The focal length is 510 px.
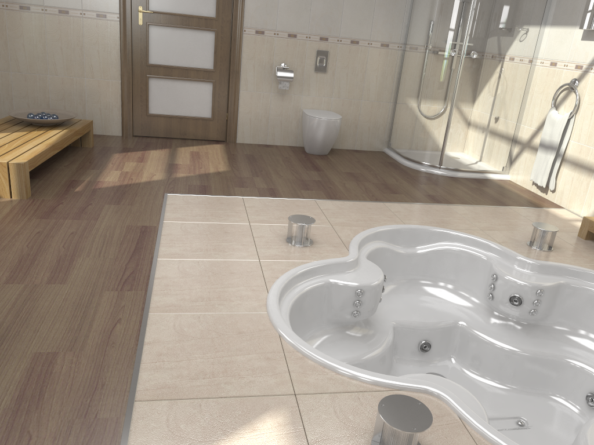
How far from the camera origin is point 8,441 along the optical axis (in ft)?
4.43

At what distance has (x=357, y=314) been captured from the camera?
2.58 metres

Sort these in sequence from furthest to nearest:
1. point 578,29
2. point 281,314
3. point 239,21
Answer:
point 239,21 > point 578,29 > point 281,314

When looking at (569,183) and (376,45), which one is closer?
(569,183)

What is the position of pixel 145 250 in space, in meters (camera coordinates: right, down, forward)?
(-0.74, 0.14, 2.53)

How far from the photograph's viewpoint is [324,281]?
8.28 feet

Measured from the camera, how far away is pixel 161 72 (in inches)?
185

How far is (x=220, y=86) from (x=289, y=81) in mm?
662

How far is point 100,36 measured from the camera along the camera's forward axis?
4.49 meters

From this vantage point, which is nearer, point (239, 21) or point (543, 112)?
point (543, 112)

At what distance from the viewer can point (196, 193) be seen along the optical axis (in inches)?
135

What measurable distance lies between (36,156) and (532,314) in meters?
3.02

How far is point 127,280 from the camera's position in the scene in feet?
7.31

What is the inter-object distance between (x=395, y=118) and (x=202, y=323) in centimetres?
374

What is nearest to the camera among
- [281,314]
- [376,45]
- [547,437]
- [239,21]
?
[281,314]

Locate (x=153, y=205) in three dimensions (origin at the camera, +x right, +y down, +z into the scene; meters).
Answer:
(-0.88, -0.10, 3.14)

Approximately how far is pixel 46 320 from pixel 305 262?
1198 millimetres

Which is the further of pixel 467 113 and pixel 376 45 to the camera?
pixel 376 45

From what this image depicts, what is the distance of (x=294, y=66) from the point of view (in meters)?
4.88

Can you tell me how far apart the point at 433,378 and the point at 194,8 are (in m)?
3.92

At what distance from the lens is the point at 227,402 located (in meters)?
1.57

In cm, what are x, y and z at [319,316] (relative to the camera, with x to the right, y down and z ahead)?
(11, 47, 258)

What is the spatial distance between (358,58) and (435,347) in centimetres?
305
